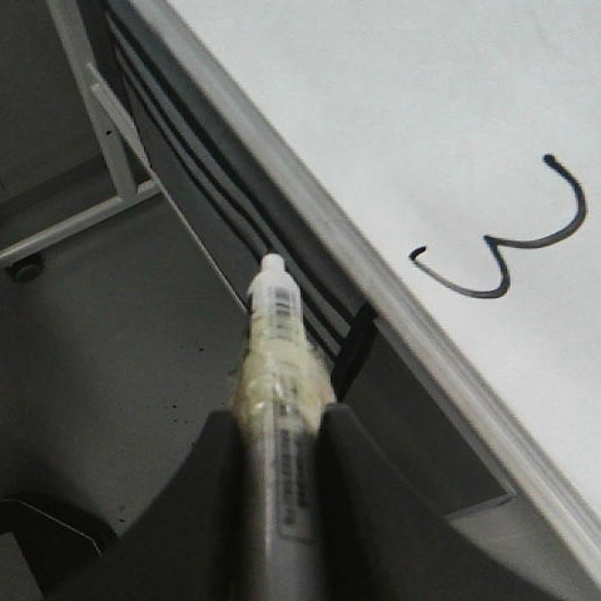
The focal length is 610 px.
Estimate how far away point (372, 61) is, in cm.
27.6
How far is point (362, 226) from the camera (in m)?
0.295
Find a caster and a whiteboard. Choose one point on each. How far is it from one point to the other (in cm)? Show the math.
Caster: at (24, 269), depth ≈ 116.5 cm
Whiteboard: at (425, 112), depth ≈ 26.3 cm
Difference across the image ≈ 54.9 cm
Depth difference = 116.5 - 26.3 = 90.2 cm
Straight-line distance = √(difference across the image² + depth difference²) = √(54.9² + 90.2²) = 105.6 cm
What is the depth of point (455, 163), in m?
0.258
